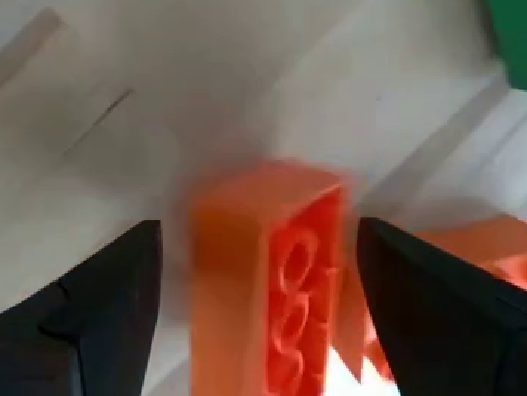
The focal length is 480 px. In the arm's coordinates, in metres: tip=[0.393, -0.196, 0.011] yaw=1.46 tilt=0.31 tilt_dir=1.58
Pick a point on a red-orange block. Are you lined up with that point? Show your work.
Red-orange block: at (267, 286)
Going straight down, the gripper lands at: (265, 236)
Gap right in the picture: about -0.004 m
Gap up in the picture: about -0.007 m
Picture right, in the arm's axes = (cos(yaw), sin(yaw)) = (cos(1.46), sin(1.46)) = (0.111, 0.994)
Picture up, in the arm's axes = (-sin(yaw), cos(yaw)) = (-0.994, 0.111)
Move = gap right * picture right + gap up * picture up = -0.004 * (0.111, 0.994) + (-0.007) * (-0.994, 0.111) = (0.007, -0.005) m
Goal = tip + move = (0.393, -0.196) + (0.007, -0.005) = (0.400, -0.201) m
Distance to move = sqrt(0.007^2 + (-0.005)^2) = 0.009 m
Lined up (within 0.02 m)? 0.009 < 0.02, so yes
